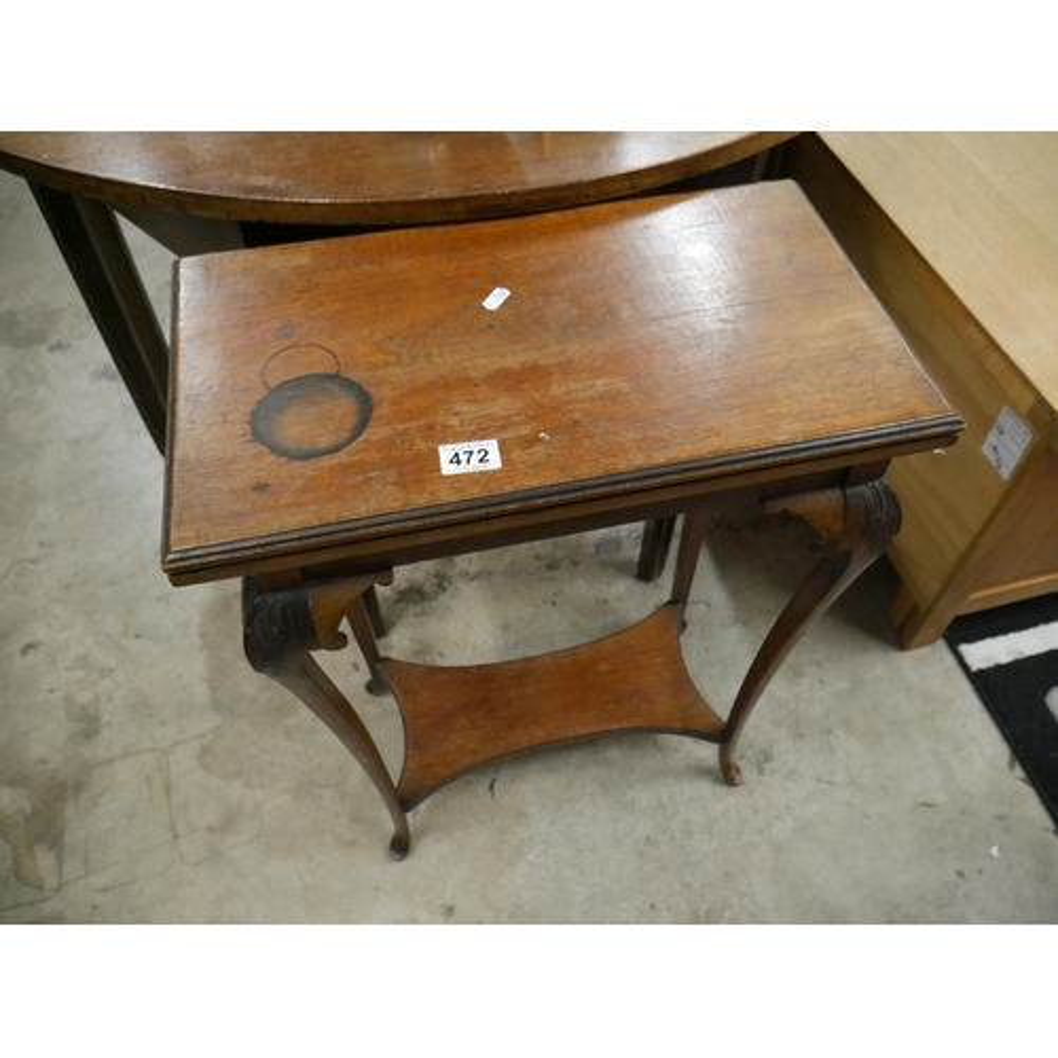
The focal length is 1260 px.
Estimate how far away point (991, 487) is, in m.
1.304
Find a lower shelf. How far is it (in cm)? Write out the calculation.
Pixel: (546, 703)
Edge pixels: (407, 728), (686, 673)
Size in pixels = √((686 - 407)² + (728 - 673)²) = 284 px
Actual size ≈ 32.2 cm
Distance = focal length · actual size / size in pixels = 1260 · 32.2 / 284 = 142.9 cm
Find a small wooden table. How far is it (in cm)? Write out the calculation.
Pixel: (525, 443)
Edge pixels: (170, 506), (919, 373)
Size in pixels = √((919 - 170)² + (506 - 373)²) = 761 px
Actual size ≈ 61.0 cm
Distance = focal length · actual size / size in pixels = 1260 · 61.0 / 761 = 101.0 cm
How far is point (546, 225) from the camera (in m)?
1.113
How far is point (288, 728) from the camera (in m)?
1.508
